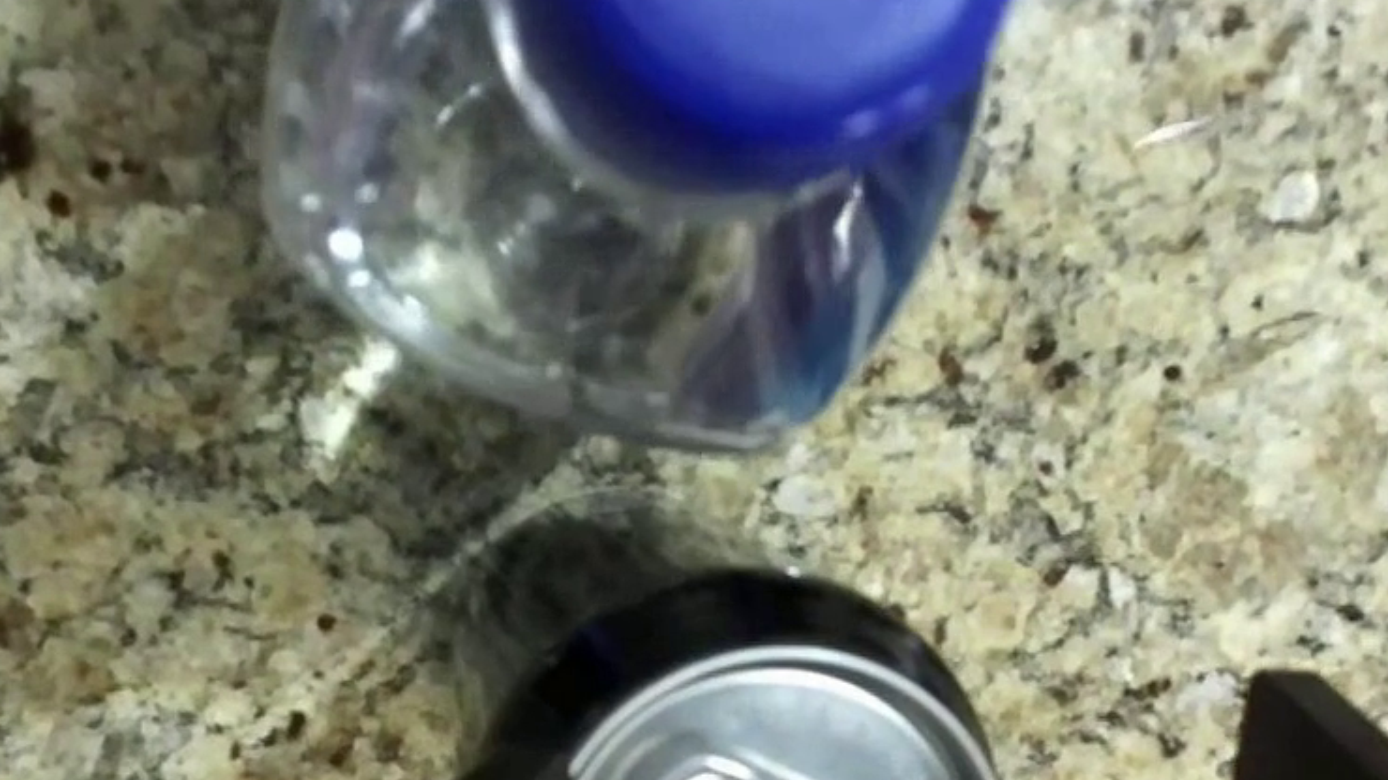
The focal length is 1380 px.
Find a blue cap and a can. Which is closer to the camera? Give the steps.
Blue cap: pixel (747, 40), depth ≈ 7.6 cm
Can: pixel (754, 715), depth ≈ 14.6 cm
Depths: 7.6 < 14.6
Closer to the camera: blue cap
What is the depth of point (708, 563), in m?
0.265
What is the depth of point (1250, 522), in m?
0.281
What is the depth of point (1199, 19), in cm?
26.4
